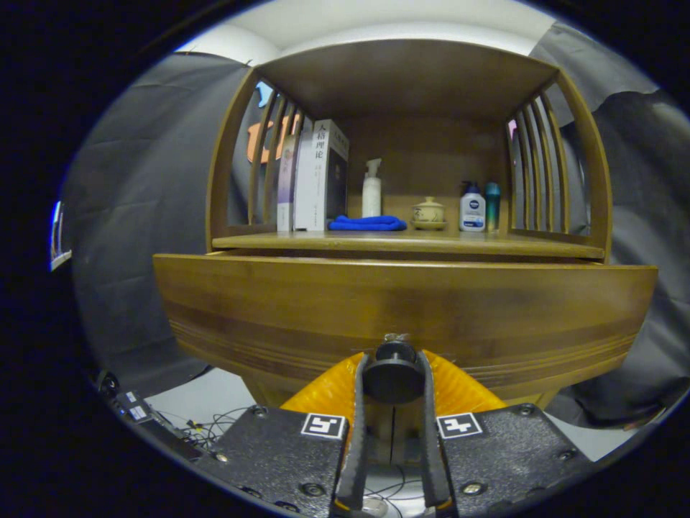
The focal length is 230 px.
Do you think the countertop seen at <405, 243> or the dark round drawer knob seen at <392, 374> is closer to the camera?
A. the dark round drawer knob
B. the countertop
A. the dark round drawer knob
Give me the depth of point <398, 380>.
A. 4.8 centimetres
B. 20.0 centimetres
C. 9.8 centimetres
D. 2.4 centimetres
C. 9.8 centimetres
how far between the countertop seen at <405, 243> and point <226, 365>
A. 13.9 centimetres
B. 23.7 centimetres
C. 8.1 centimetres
B. 23.7 centimetres
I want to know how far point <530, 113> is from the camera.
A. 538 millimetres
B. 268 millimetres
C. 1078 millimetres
B. 268 millimetres
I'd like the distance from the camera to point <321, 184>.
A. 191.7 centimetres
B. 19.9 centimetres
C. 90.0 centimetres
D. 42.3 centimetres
D. 42.3 centimetres
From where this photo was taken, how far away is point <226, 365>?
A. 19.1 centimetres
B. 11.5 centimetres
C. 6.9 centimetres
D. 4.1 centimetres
A. 19.1 centimetres
